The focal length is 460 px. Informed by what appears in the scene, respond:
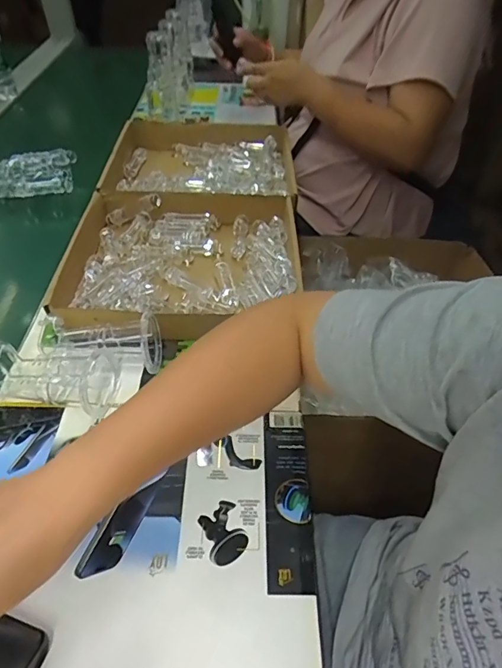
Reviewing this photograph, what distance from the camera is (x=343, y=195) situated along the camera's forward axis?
0.981m

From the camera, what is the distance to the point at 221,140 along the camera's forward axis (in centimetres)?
93.4

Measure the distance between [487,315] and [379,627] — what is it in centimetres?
32.3

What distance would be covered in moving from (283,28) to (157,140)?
1063 millimetres

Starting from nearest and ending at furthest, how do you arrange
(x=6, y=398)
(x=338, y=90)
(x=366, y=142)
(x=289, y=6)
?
(x=6, y=398) < (x=338, y=90) < (x=366, y=142) < (x=289, y=6)

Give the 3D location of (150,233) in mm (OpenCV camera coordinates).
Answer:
(-153, -154, 702)

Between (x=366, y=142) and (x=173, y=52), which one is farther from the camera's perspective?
(x=173, y=52)

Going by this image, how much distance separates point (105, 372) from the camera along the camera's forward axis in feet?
1.735

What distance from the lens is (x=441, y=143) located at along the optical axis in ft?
2.740

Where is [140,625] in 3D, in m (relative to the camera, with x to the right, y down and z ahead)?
(-0.088, 0.231, 0.362)

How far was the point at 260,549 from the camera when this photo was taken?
1.318 ft

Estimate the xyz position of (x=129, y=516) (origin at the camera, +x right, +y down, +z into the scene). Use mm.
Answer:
(-111, 168, 421)

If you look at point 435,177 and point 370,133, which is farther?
point 435,177

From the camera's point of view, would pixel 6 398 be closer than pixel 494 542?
No

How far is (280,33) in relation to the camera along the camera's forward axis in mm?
1667

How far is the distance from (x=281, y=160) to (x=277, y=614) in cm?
78.7

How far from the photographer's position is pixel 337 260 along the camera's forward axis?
88.9cm

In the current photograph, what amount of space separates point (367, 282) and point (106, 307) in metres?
0.467

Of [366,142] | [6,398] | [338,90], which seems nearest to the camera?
[6,398]

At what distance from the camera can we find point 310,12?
4.194ft

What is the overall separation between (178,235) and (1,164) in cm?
36.6

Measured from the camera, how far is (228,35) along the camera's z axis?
3.091 feet

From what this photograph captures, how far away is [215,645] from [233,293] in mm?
393
